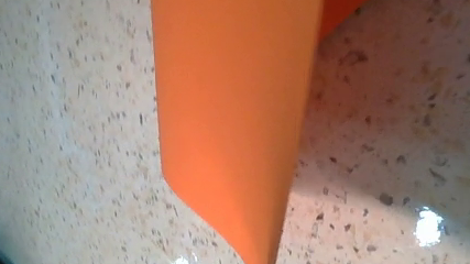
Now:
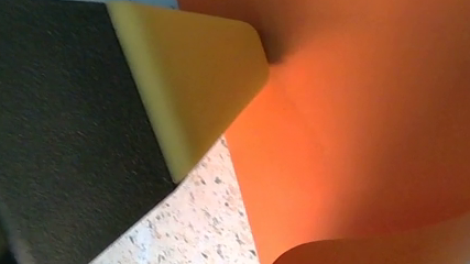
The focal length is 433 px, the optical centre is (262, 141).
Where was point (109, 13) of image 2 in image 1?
moved
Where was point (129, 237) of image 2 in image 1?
[50, 76]
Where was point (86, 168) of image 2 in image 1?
out of view
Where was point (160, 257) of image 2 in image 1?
[79, 88]
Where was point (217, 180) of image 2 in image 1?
out of view
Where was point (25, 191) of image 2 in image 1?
out of view
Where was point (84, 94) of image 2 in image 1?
out of view
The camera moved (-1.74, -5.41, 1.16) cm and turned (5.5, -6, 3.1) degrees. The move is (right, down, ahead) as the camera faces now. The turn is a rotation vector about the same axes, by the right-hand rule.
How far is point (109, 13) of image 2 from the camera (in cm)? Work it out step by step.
Same point in image 1: it moved, so can't triangulate
Depth ≈ 7.3 cm
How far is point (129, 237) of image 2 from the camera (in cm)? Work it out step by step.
Same point in image 1: (50, 76)
Lens distortion: small
With the camera's turn undone = (50, 76) rotated by (-5.5, 6, -3.1) degrees = (103, 130)
Parallax in y = 130 − 237 = -107 px
Pixels from centre = 130 − 141 = -11 px
Depth = (focal length × move down − pixels from centre × move ahead) ÷ parallax = (433 × (-5.41) − (-11) × 1.16) ÷ (-107) = (-2342.53 − (-12.76)) ÷ (-107) = -2329.77 ÷ (-107) = 21.8 cm
